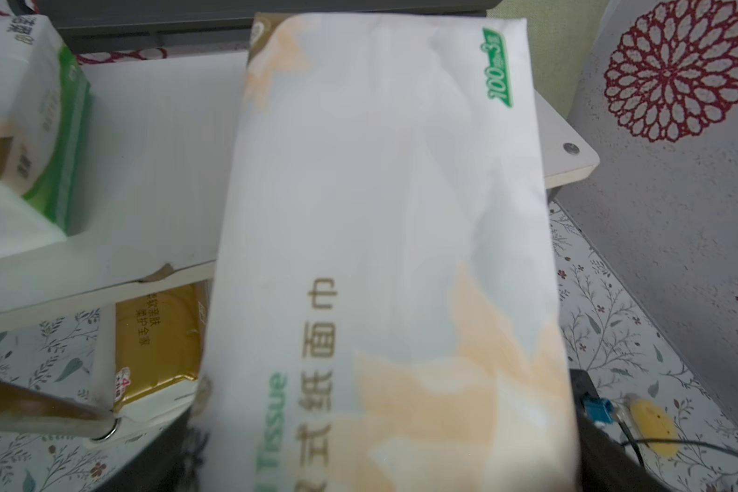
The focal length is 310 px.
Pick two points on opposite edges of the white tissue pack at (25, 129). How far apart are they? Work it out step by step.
Actual size ~ 13.1 cm
Endpoints: (25, 15), (25, 250)
Apparent size = 250 - 15 = 235 px
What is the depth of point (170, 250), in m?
0.162
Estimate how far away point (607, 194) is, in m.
0.667
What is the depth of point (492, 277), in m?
0.067
